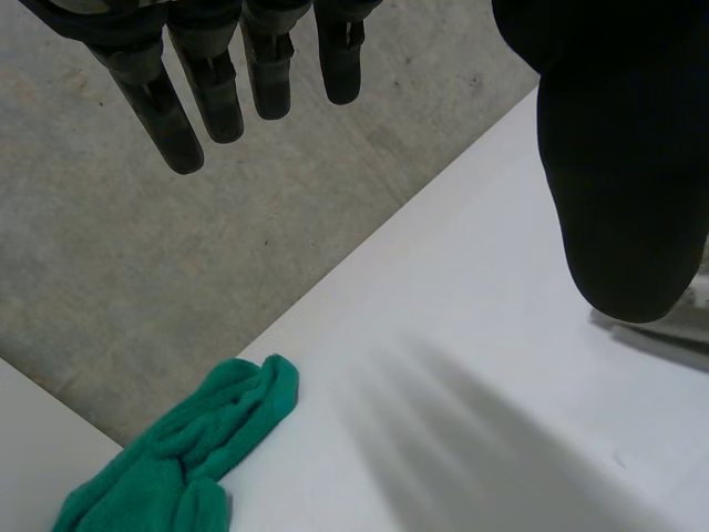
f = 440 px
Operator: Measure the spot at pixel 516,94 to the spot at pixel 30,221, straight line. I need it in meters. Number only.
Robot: 0.746
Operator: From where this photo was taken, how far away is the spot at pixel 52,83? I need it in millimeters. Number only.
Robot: 535
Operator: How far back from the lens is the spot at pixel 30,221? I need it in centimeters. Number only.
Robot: 55.7
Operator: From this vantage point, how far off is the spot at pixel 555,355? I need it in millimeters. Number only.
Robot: 268
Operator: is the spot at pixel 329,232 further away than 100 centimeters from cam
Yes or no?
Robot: No
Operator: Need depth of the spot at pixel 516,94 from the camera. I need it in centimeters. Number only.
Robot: 72.4
